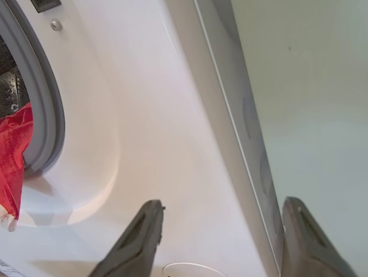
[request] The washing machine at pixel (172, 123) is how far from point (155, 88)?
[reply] approx 0.033 metres
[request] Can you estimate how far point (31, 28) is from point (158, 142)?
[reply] Approximately 0.142 metres.
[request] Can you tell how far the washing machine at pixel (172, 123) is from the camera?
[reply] Around 0.252 metres.
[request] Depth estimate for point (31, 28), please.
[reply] Close to 0.266 metres.
